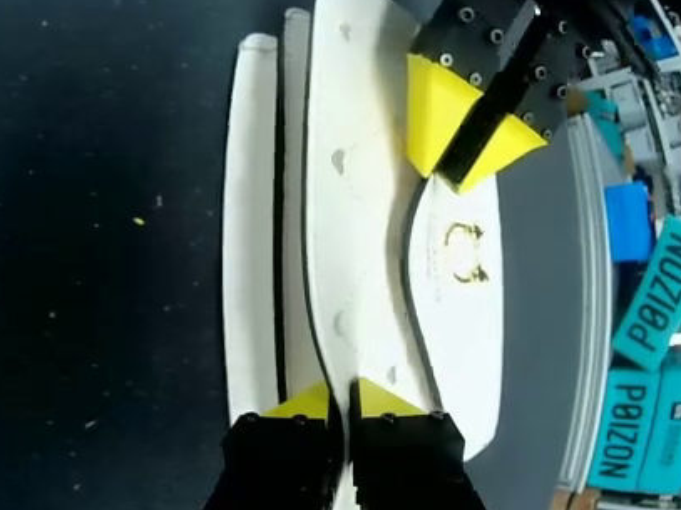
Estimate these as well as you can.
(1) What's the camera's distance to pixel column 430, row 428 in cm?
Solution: Looks like 7.7 cm.
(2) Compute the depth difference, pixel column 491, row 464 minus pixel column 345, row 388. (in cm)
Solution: Pixel column 491, row 464 is 14.6 cm farther back.
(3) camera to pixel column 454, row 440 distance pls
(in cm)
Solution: I'd say 7.2 cm.
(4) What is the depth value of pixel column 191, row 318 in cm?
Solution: Roughly 11.9 cm.
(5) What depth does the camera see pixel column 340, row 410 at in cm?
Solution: 9.8 cm or so.
